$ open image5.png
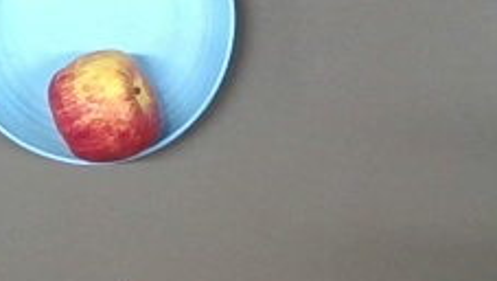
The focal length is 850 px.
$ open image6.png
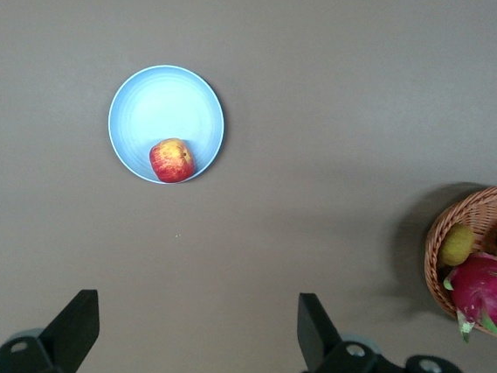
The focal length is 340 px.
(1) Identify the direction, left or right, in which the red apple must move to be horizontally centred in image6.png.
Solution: Right
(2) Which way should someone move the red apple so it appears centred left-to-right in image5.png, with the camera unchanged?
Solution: Right
